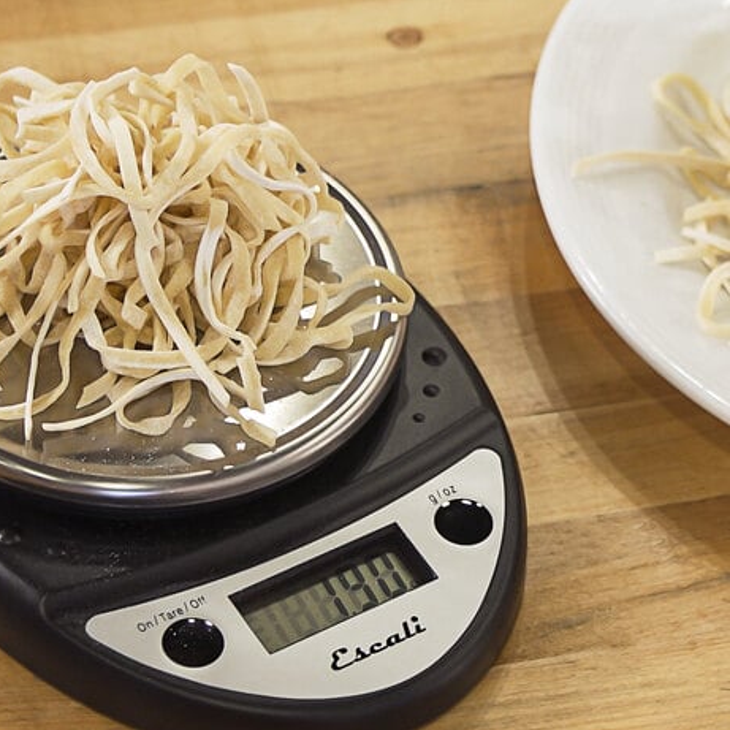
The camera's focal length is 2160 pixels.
Operator: How long would a straight line from the round metal plate at (x=192, y=439) to the black digital scale at (x=227, y=536) be?
Robot: 2.5 cm
Operator: What's the distance from my viewpoint to the pile of fresh pasta at (x=117, y=241)?
Robot: 53.2 cm
Operator: Okay, and how long is the digital display screen?
Robot: 4.6 cm
